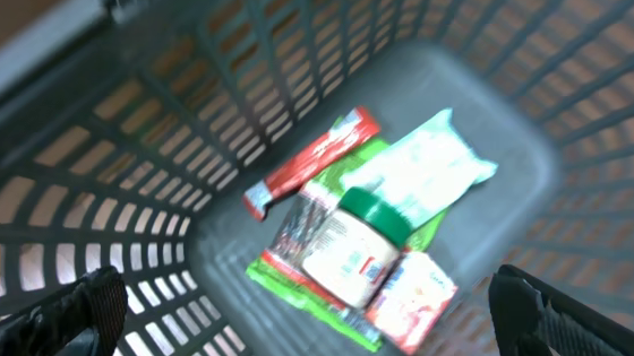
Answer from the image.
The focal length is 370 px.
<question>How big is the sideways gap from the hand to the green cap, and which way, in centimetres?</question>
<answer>4.1 cm to the right</answer>
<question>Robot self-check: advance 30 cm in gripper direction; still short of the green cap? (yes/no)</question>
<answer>no</answer>
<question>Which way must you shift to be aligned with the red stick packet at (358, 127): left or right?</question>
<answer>right</answer>
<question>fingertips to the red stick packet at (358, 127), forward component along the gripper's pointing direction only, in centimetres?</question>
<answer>27.0 cm</answer>
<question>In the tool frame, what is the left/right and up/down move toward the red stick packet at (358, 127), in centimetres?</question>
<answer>4.7 cm to the right, then 6.3 cm down</answer>
